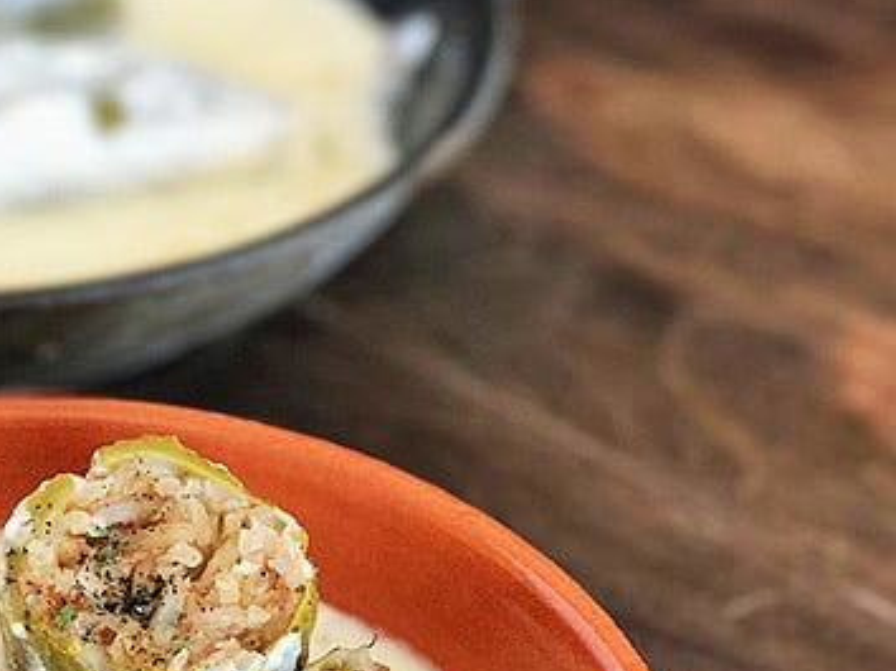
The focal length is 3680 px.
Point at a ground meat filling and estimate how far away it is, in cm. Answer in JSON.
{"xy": [168, 576], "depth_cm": 51.4}
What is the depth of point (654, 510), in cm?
66.2
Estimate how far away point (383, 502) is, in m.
0.541
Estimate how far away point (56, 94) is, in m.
0.715
